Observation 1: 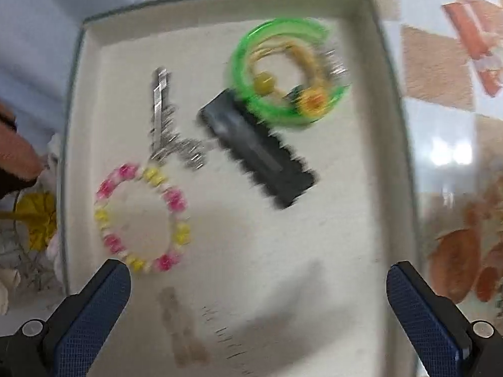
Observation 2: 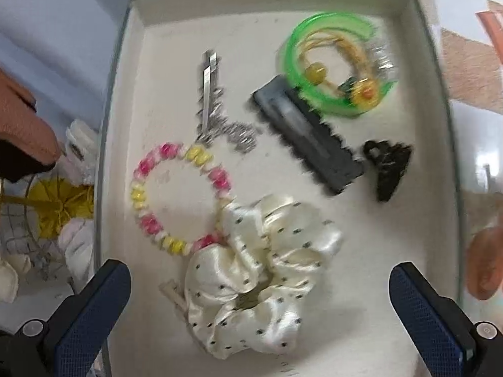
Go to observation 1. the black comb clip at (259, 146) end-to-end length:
0.080 metres
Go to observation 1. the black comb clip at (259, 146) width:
0.028 metres
